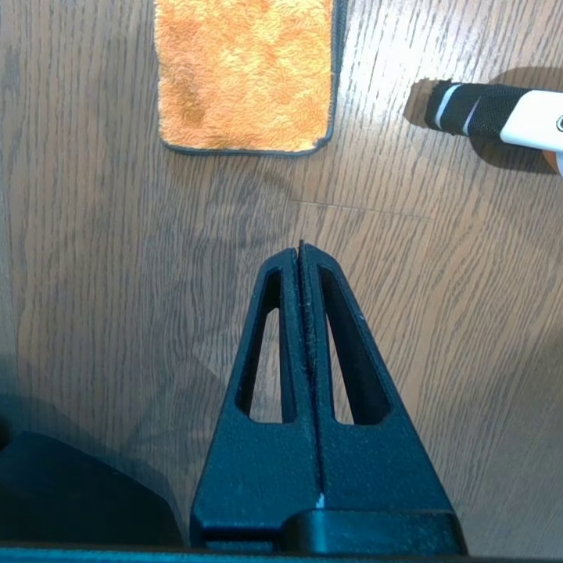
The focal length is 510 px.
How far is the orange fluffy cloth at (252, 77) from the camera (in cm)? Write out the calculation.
Real span ≈ 13.2 cm
Opposite edges: (159, 77), (334, 77)
Apparent span = 334 - 159 = 175 px
Distance from the camera = focal length * real span / apparent span = 510 * 13.2 / 175 = 38.5 cm
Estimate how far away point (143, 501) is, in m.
0.50
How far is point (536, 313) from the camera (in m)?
0.44
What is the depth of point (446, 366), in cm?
46.7
